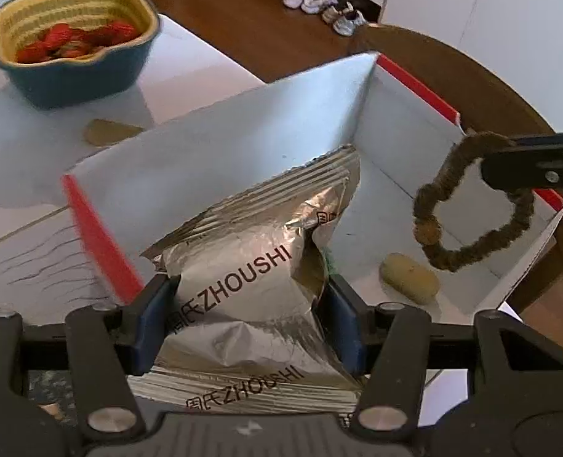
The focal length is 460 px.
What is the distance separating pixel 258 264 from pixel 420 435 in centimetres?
7.3

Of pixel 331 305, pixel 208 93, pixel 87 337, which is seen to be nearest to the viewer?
pixel 87 337

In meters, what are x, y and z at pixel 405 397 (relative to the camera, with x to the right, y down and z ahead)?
(0.020, 0.028, 0.070)

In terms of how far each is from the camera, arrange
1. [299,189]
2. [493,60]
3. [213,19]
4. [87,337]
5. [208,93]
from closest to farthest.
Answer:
[87,337] → [299,189] → [208,93] → [493,60] → [213,19]

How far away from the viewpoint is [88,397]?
2.64 inches

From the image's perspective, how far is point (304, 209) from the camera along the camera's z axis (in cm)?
13.9

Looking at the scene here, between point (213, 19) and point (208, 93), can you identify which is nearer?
point (208, 93)

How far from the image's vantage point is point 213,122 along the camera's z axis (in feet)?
0.993

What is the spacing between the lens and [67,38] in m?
0.421

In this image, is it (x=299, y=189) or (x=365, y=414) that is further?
(x=299, y=189)

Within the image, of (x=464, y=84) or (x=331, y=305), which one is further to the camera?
(x=464, y=84)

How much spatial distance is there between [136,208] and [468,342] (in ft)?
0.846

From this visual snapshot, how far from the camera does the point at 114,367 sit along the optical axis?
0.077 meters

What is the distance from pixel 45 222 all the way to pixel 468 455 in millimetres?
363

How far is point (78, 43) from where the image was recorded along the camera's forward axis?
414mm

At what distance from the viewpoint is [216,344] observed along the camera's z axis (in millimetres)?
128

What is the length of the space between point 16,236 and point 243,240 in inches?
11.19

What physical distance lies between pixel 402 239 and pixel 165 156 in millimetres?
210

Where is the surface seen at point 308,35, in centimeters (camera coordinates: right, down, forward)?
(13.1, -86.1, 196.4)

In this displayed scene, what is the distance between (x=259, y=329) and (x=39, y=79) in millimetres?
355

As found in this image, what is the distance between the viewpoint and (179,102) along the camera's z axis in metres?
0.450

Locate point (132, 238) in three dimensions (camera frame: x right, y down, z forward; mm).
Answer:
(-107, 8, 325)

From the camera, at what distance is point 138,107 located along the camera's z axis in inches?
17.24
